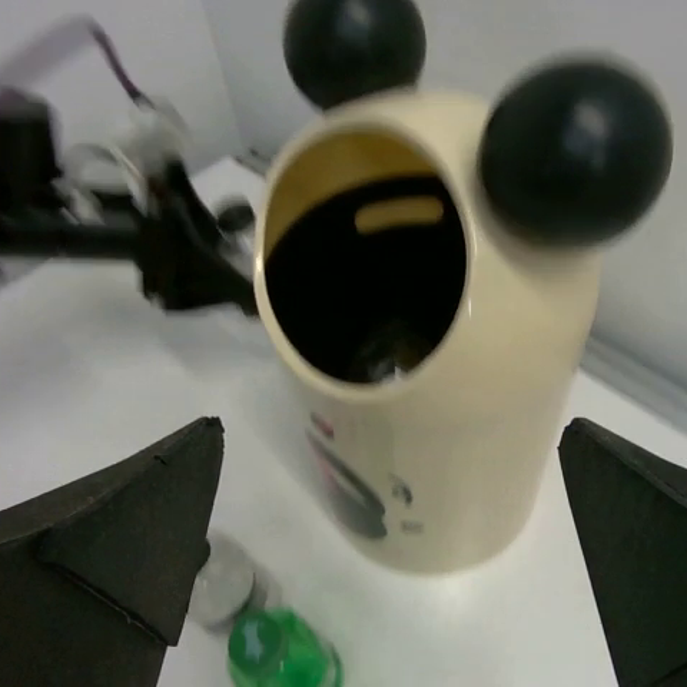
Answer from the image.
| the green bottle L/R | left |
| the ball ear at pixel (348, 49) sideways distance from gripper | left 0.8 inches |
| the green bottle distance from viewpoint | 11.6 inches |
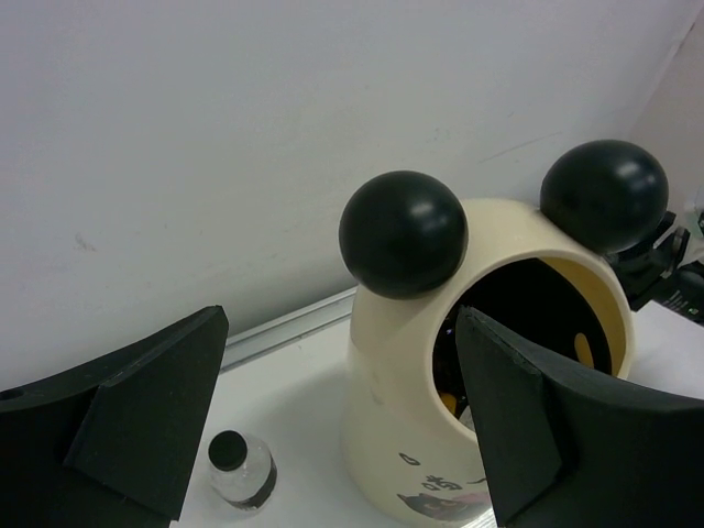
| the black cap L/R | left |
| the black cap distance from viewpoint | 14.7 inches |
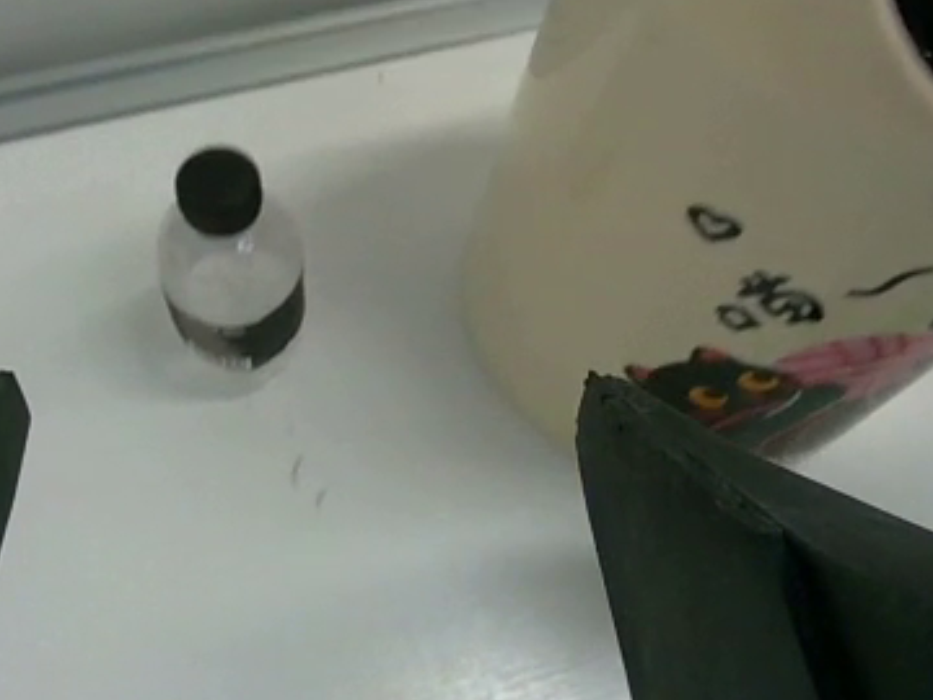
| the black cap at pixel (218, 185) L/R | left |
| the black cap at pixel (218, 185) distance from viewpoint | 14.5 inches |
